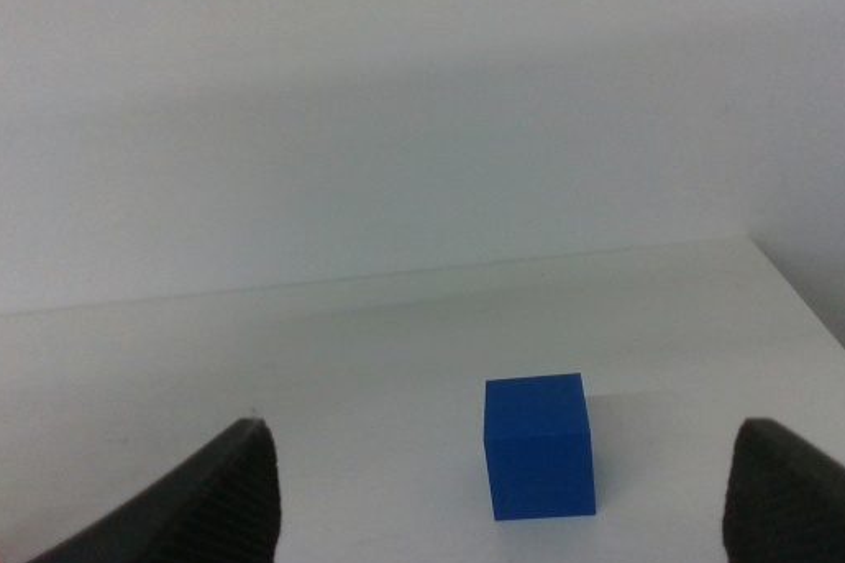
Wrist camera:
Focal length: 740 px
What width must the gripper clear to close on the blue cube? Answer: Close to 1.9 inches.
What would the blue cube measure tip to tip? Answer: 2.7 inches or so.
